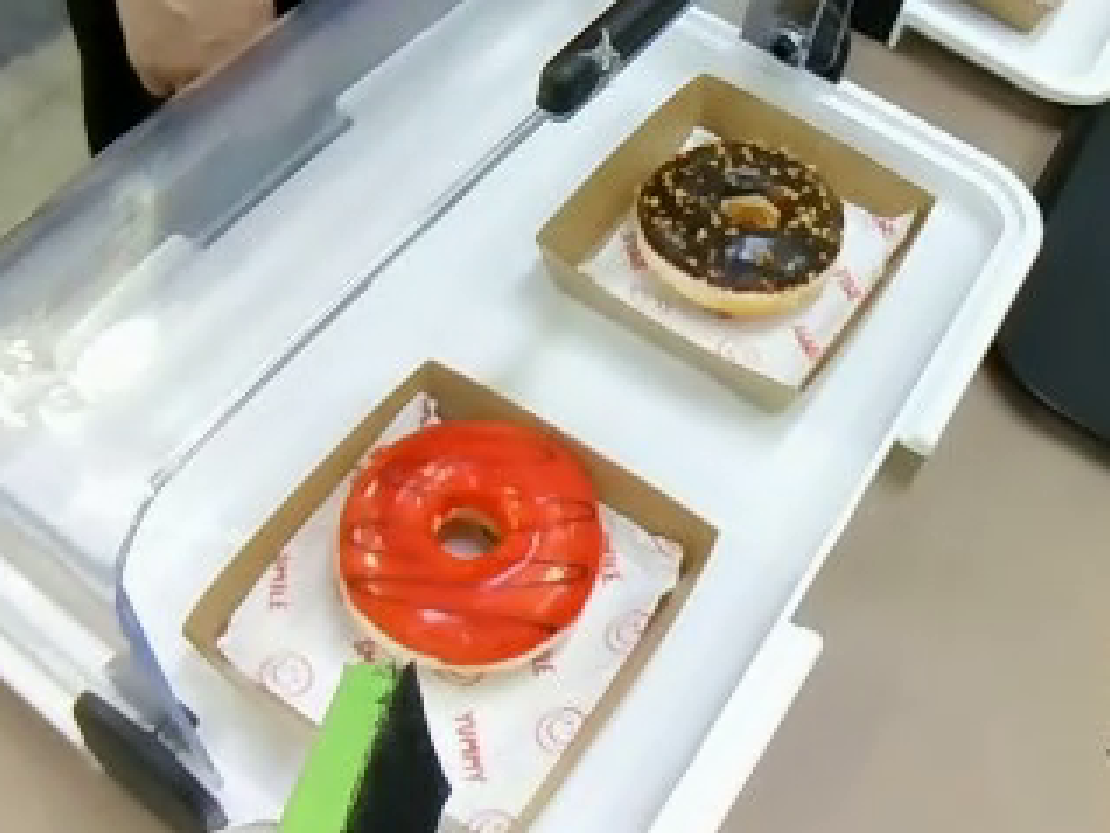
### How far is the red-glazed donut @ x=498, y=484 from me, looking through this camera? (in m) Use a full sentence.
The depth of the red-glazed donut @ x=498, y=484 is 0.434 m.

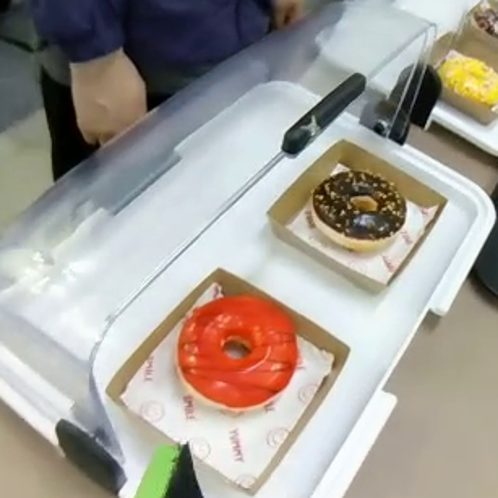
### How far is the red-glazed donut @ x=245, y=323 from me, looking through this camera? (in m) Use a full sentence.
The depth of the red-glazed donut @ x=245, y=323 is 0.442 m.

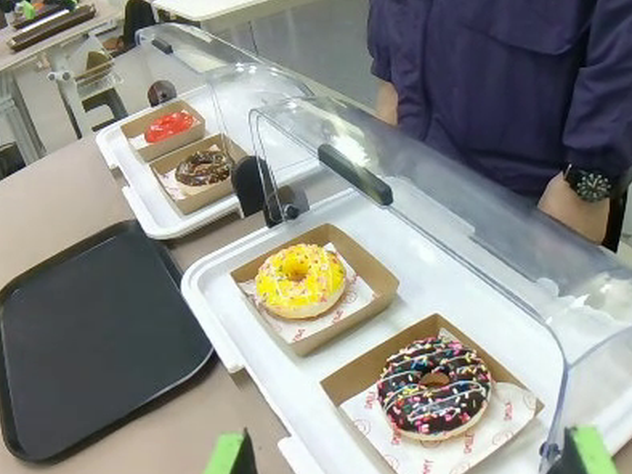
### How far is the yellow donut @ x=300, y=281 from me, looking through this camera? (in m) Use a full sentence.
The depth of the yellow donut @ x=300, y=281 is 0.571 m.

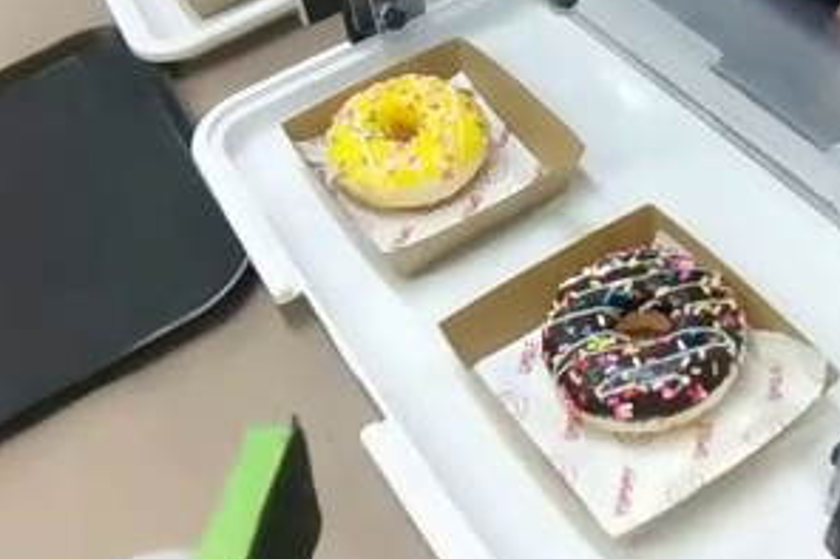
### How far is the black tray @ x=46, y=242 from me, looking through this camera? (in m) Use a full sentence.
The depth of the black tray @ x=46, y=242 is 0.611 m.

